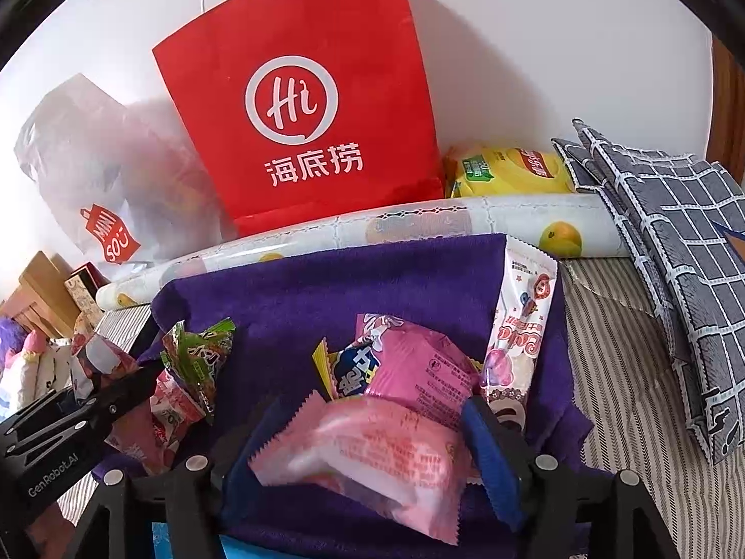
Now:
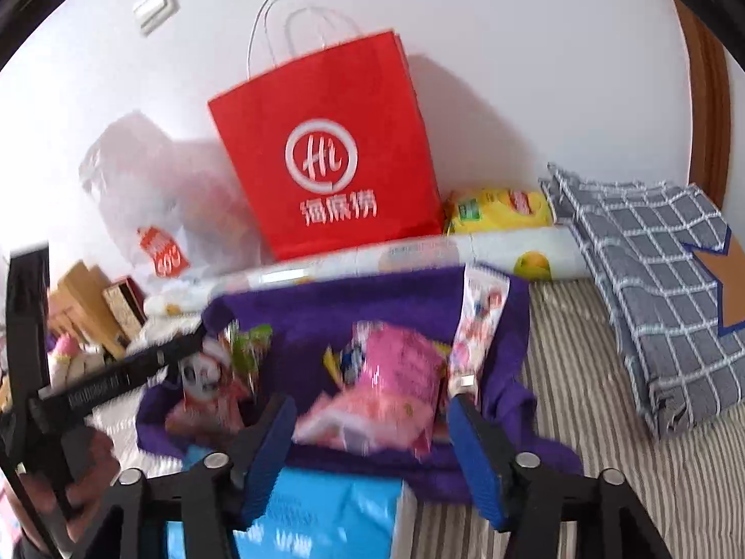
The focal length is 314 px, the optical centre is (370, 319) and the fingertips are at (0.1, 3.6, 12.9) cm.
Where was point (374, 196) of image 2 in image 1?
[359, 149]
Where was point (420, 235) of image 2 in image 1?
[417, 198]
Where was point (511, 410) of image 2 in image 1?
[571, 450]
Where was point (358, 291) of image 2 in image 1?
[341, 271]
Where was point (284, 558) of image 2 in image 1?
out of view
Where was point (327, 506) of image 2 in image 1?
out of view
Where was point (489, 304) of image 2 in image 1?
[537, 293]
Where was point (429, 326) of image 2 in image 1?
[439, 316]
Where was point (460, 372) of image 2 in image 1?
[500, 392]
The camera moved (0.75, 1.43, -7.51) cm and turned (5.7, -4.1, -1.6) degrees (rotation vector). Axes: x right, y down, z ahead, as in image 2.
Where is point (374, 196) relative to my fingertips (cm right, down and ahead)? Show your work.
Same point in image 1: (359, 149)
Lens distortion: too large to triangulate
Depth by eye ≈ 32.4 cm
Right of the camera ≈ 0.4 cm
Down from the camera ≈ -13.4 cm
Offset = (right, down, depth) - fingertips = (0.4, -13.4, 32.4) - (0.1, 3.6, 12.9) = (0.3, -17.0, 19.5) cm
Between the fingers? no
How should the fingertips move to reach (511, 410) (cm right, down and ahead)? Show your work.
Same point in image 1: (571, 450)
Lens distortion: too large to triangulate
Depth by eye ≈ 17.0 cm
Right of the camera ≈ 8.5 cm
Down from the camera ≈ 5.5 cm
Offset = (right, down, depth) - fingertips = (8.5, 5.5, 17.0) - (0.1, 3.6, 12.9) = (8.4, 1.9, 4.1) cm
Between the fingers? no
